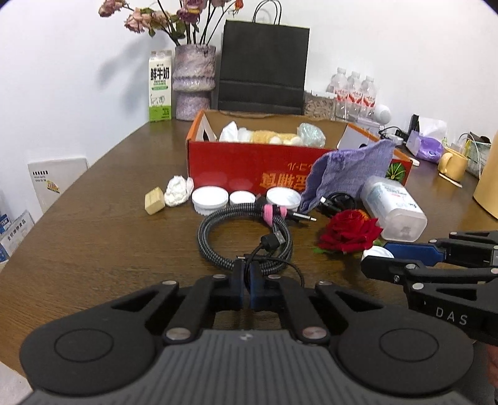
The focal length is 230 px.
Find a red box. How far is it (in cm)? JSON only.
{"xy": [255, 168], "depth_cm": 27.0}
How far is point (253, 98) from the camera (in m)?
0.637
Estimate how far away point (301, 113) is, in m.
0.665
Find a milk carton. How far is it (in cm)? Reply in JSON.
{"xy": [159, 61], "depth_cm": 56.5}
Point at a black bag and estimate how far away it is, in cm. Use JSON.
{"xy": [263, 58], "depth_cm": 57.6}
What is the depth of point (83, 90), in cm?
65.2
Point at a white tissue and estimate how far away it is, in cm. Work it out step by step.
Location: (179, 190)
Edge pixels: (166, 187), (190, 195)
Apparent size = √((190 - 166)² + (195 - 187)²) = 25 px
Real size ≈ 2.9 cm
Depth = focal length × real size / apparent size = 230 × 2.9 / 25 = 26.7 cm
